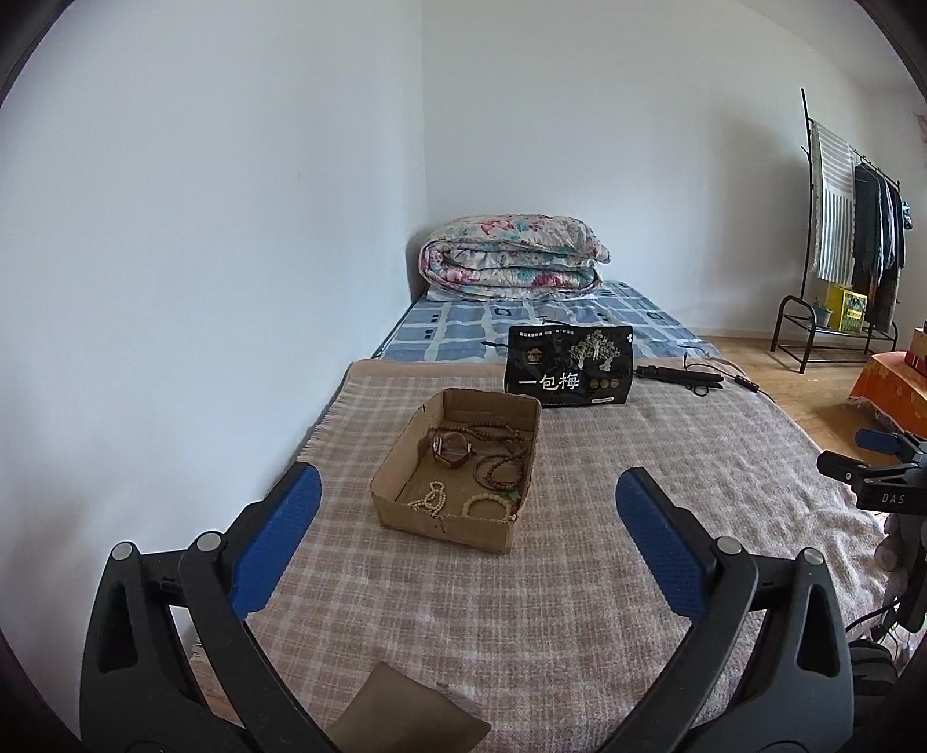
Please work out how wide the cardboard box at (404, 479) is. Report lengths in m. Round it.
roughly 0.19 metres
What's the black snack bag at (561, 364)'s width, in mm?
About 144 millimetres, judging by the image.
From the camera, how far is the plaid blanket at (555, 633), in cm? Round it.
Somewhere near 26 centimetres.
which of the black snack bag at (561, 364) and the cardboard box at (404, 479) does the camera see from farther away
The black snack bag, it's more distant.
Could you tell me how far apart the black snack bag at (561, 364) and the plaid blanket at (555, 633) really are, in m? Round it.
It comes to 0.44 metres.
